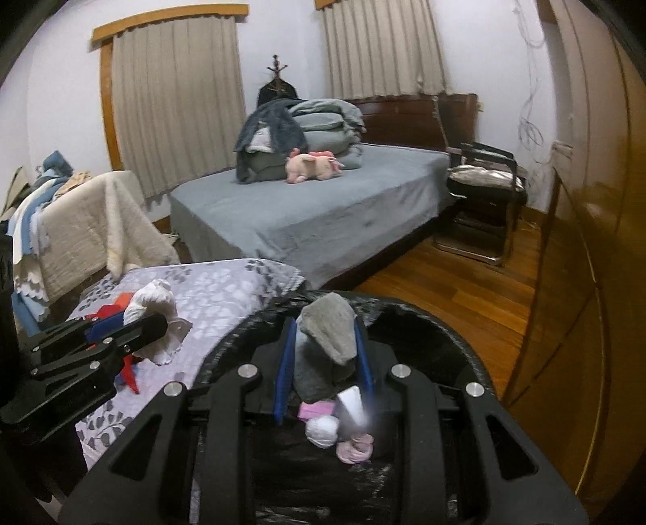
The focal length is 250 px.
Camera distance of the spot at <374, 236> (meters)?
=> Around 1.123 m.
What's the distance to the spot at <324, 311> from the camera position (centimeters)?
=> Around 11.1 cm.
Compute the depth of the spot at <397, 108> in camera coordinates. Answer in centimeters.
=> Around 204.0 cm.
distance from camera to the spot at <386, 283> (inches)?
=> Around 47.3 in.
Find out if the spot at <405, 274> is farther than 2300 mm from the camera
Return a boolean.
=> False
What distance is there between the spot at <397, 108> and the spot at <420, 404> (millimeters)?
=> Around 2639 mm.
